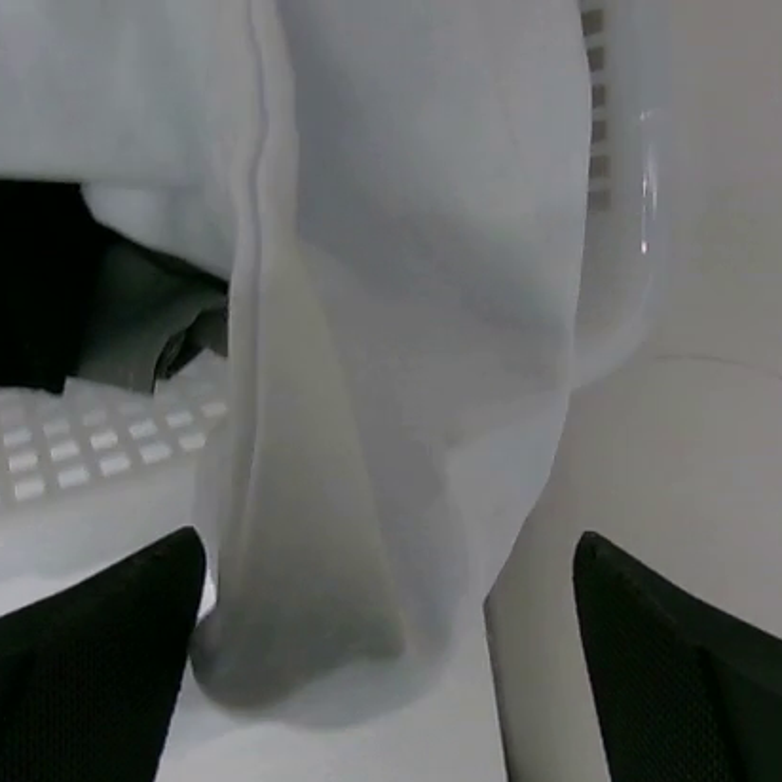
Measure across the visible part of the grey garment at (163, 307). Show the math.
Actual size: about 4.2 cm
Endpoints: (138, 391), (178, 261)
Size in the image = sqrt((178 - 138)^2 + (391 - 261)^2) = 136 px
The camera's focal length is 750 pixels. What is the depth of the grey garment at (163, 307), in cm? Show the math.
Depth = focal length * actual size / size in the image = 750 * 4.2 / 136 = 23.2 cm
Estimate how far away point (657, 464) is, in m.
0.28
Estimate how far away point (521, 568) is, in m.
0.39
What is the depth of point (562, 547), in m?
0.35
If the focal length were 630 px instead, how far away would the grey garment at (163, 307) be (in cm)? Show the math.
Depth = focal length * actual size / size in the image = 630 * 4.2 / 136 = 19.5 cm
